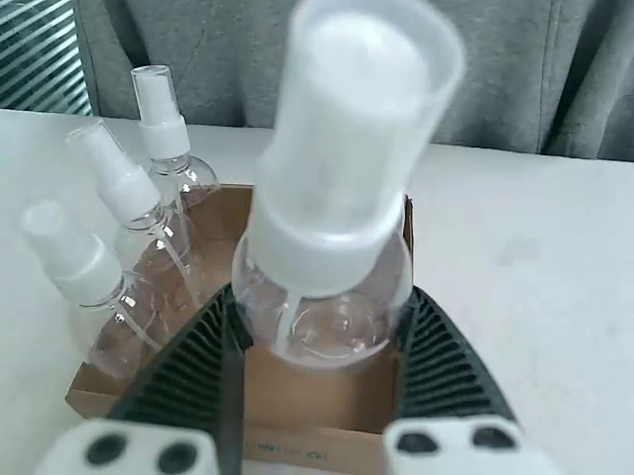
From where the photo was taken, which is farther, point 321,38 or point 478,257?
point 478,257

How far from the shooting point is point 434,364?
3.81 inches

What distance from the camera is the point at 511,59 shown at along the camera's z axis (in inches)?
13.79

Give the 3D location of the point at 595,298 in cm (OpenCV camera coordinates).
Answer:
(19.0, 4.3, 31.8)

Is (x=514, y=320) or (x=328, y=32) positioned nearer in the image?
(x=328, y=32)

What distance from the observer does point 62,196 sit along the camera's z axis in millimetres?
385

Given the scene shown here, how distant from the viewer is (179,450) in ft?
0.232

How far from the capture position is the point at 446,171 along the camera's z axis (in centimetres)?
40.6

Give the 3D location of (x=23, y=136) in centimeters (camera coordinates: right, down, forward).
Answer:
(-30.4, -10.2, 44.6)

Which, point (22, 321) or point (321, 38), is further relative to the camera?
point (22, 321)

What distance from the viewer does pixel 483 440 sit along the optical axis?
74 millimetres

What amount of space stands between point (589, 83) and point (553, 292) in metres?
0.196

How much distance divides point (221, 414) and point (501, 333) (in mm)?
242

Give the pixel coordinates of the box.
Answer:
(317,395)

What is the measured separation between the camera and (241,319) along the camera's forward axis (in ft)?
0.401

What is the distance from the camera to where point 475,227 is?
0.359 metres

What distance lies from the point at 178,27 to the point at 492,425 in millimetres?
414

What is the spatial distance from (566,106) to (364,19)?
40.3 centimetres
